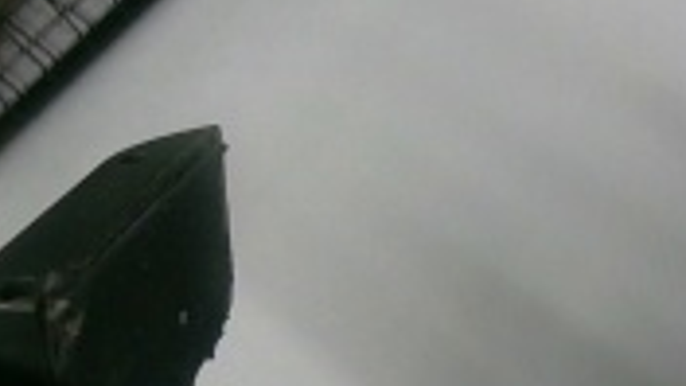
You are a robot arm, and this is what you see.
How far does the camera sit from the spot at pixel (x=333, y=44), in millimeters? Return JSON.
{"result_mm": 230}
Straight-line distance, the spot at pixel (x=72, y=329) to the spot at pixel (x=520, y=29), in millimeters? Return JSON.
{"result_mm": 172}
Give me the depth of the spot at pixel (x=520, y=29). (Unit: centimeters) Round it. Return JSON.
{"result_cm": 22}
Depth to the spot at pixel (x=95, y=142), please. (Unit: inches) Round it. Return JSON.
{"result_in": 9}
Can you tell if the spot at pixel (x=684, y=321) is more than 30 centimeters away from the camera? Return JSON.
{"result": false}
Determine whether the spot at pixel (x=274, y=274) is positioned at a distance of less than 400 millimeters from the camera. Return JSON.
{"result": true}
